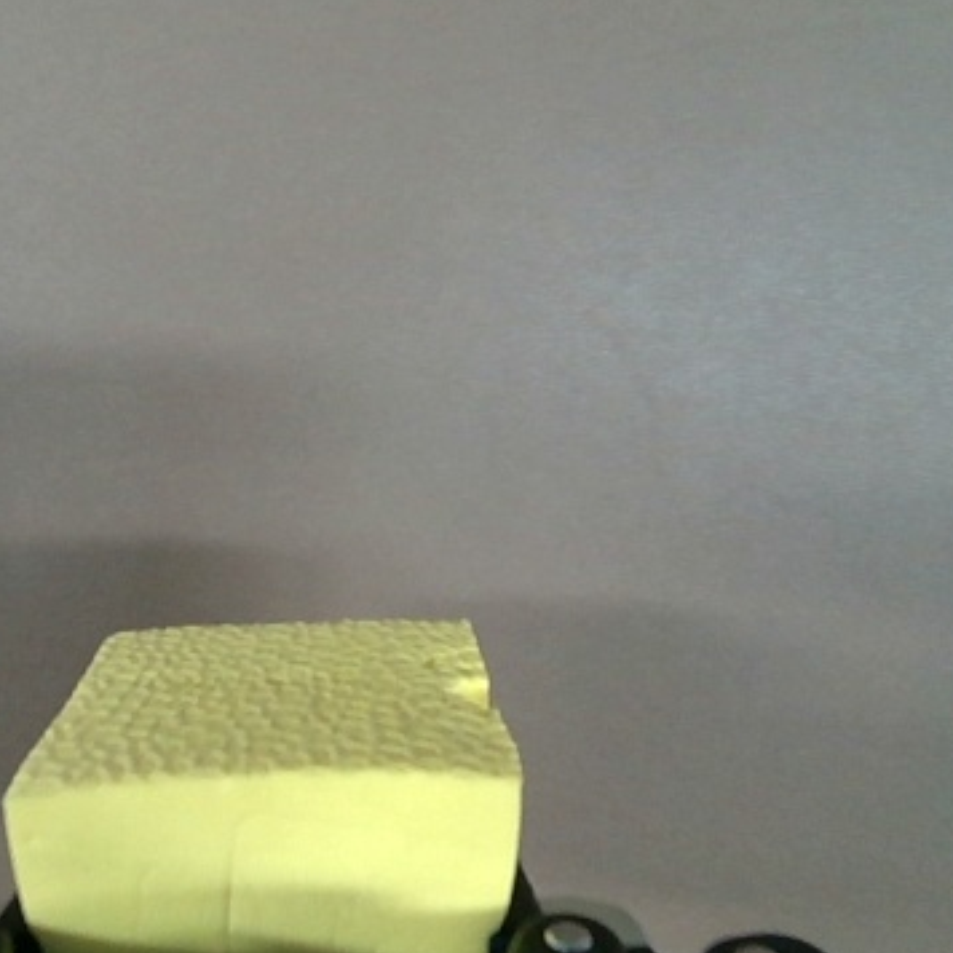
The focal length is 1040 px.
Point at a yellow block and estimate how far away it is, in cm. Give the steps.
Pixel: (263, 815)
Endpoints: (14, 859), (515, 859)
Span in pixels = 515 - 14 = 501 px
Actual span: about 5.6 cm
Distance from the camera = focal length * actual span / span in pixels = 1040 * 5.6 / 501 = 11.6 cm
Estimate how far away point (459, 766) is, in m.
0.11
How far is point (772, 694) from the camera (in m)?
0.27
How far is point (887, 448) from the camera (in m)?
0.26
